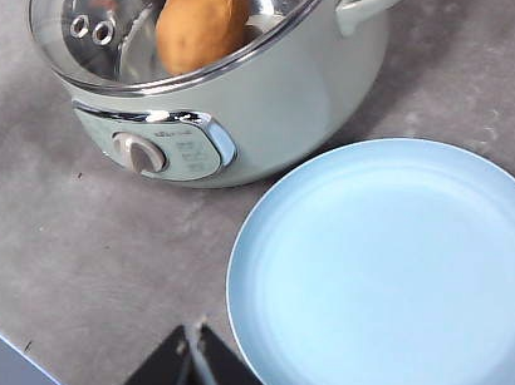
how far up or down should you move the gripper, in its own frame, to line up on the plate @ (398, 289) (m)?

Go 0.094 m down.

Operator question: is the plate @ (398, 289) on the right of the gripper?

yes

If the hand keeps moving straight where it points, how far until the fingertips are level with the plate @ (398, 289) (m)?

Estimated 0.210 m.

